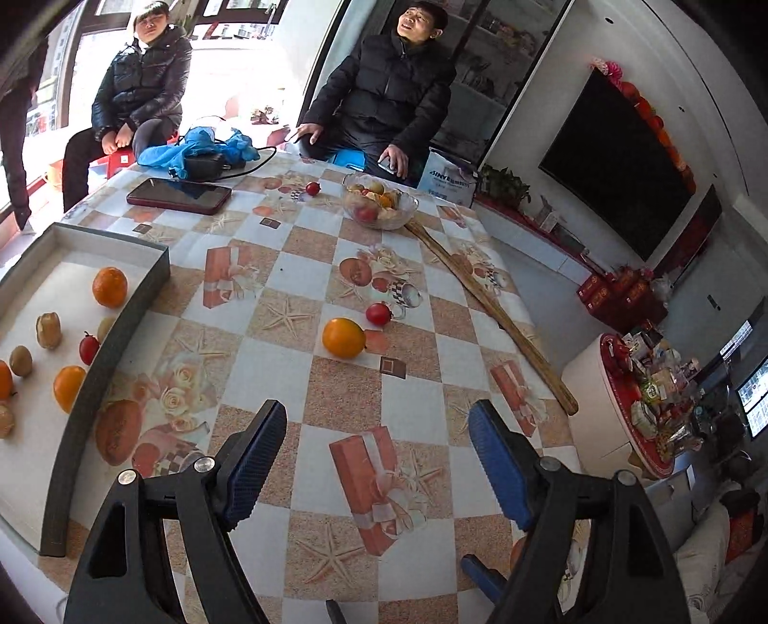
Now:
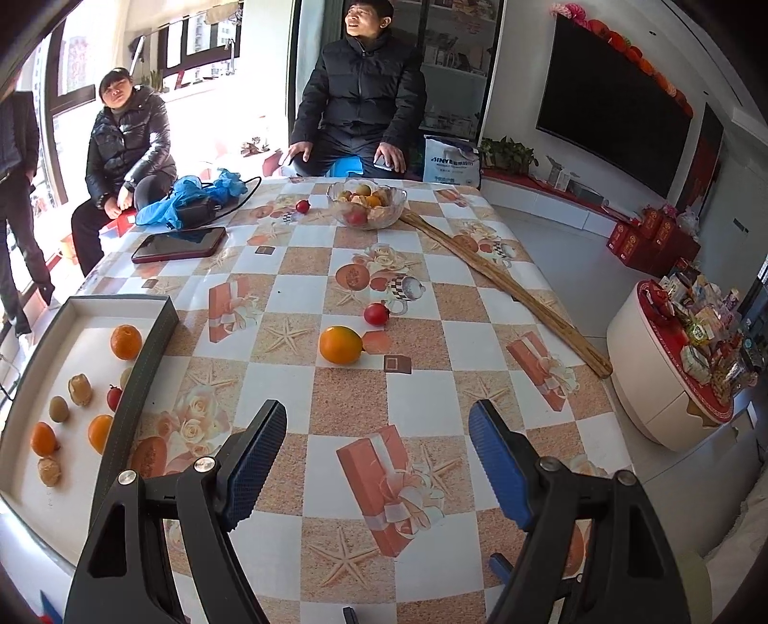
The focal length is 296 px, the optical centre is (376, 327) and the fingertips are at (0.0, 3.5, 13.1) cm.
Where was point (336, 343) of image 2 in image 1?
[342, 335]
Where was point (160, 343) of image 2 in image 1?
[148, 297]
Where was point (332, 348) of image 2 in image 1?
[337, 339]
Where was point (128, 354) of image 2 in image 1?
[111, 301]
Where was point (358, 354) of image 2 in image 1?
[360, 351]
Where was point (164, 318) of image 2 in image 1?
[158, 271]
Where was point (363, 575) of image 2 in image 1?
[348, 573]
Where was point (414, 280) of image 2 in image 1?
[413, 288]
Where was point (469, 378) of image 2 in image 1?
[456, 392]
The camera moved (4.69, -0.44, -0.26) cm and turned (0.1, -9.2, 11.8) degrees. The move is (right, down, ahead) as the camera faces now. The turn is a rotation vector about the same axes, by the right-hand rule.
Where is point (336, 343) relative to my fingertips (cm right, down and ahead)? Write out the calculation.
Match in image 1: (342, 335)
Lens distortion: small
With the camera's turn undone = (342, 335) rotated by (-0.1, 9.2, -11.8) degrees = (392, 337)
Disparity in x = 392 - 336 = 56 px
Pixels from centre = 392 - 376 = 16 px
Depth = (focal length * move right - pixels from centre * move ahead) / disparity = (296 * 4.69 - 16 * (-0.26)) / 56 = (1388.24 - (-4.16)) / 56 = 1392.4 / 56 = 24.9 cm
Right of the camera = (x - centre x) * depth / focal length = (336 - 376) * 24.9 / 296 = -3.4 cm
Down from the camera = (y - centre y) * depth / focal length = (343 - 327) * 24.9 / 296 = 1.3 cm
From the fingertips = (right, down, depth) - fingertips = (-3.4, 1.3, 24.9) - (0.0, 3.5, 13.1) = (-3.4, -2.2, 11.8) cm
Would the fingertips close on that exact spot? no
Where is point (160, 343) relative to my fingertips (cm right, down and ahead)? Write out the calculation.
Match in image 1: (148, 297)
Lens distortion: large, but it has little effect on this depth
With the camera's turn undone = (148, 297) rotated by (-0.1, 9.2, -11.8) degrees = (215, 338)
Disparity in x = 215 - 160 = 55 px
Pixels from centre = 215 - 376 = -161 px
Depth = (focal length * move right - pixels from centre * move ahead) / disparity = (296 * 4.69 - (-161) * (-0.26)) / 55 = (1388.24 - 41.86) / 55 = 1346.38 / 55 = 24.5 cm
Right of the camera ≈ -22.4 cm
Down from the camera ≈ 1.7 cm
From the fingertips = (right, down, depth) - fingertips = (-22.4, 1.7, 24.5) - (0.0, 3.5, 13.1) = (-22.4, -1.8, 11.4) cm
Would the fingertips close on that exact spot? no
